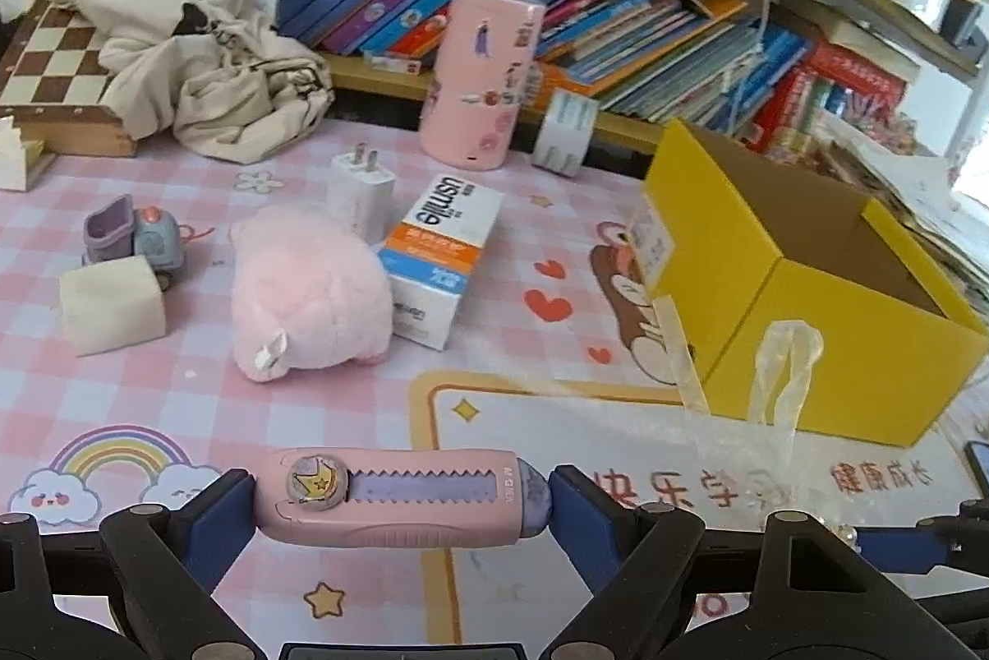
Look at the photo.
### If the gripper traveled in a straight line from the camera to each object, which trip would be longer, the toy truck or the tape roll?
the tape roll

### If a sensor reports each object's distance from the lens in meters, which reading would be lower, the pink canister or the toy truck?
the toy truck

### A curtain is raised over the photo from its bottom edge. Which of the tape roll or the pink plush gets covered first?
the pink plush

### Where would you grab the toy truck, its left or right side, to pull it out toward the nearest side edge of the image?
left

### If the white charger started tipping sideways toward the cream block at [112, 304], which side of the white charger, right or left as the camera sees it, would need a brace?
left

